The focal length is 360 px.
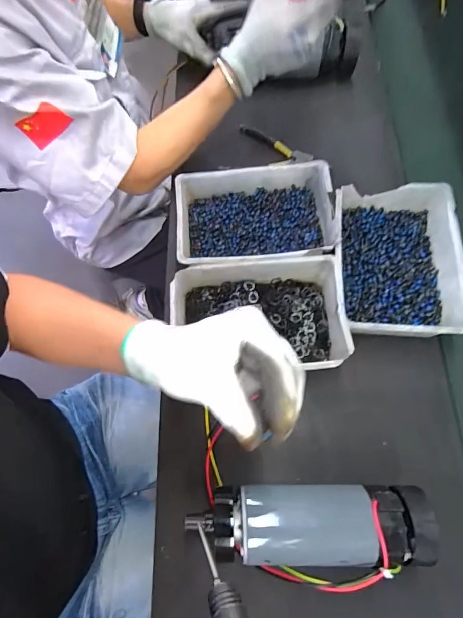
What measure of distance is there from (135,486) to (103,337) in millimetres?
361

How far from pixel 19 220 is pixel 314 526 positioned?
1806 mm

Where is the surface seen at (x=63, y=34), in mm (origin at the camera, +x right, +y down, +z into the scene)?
(-201, -316, 451)

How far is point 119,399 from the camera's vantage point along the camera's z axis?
574mm

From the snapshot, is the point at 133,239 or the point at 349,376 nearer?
the point at 349,376

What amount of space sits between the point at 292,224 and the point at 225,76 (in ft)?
0.654

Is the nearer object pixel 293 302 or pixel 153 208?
pixel 293 302

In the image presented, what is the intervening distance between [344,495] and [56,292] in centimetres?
35.4

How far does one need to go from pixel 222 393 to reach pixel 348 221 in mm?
370

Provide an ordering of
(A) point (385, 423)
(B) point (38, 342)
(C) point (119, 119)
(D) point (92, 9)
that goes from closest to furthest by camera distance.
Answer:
(B) point (38, 342) → (A) point (385, 423) → (C) point (119, 119) → (D) point (92, 9)

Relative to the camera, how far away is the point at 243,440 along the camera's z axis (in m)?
0.213

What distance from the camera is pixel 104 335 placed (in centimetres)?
32.1

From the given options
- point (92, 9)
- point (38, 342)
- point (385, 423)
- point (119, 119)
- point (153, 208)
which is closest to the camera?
point (38, 342)

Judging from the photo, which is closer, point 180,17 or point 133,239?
point 180,17

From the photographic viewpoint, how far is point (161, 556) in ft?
1.177

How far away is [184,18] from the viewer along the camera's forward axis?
612mm

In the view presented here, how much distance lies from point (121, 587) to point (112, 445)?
0.640ft

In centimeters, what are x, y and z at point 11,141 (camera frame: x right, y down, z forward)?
(-26.9, -19.9, 44.6)

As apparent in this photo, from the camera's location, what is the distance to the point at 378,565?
0.315 m

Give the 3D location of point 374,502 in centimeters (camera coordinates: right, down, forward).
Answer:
(13.3, 18.4, 33.3)

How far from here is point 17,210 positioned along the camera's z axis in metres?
1.639

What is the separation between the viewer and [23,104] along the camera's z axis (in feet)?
1.340

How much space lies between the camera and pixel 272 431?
8.48 inches
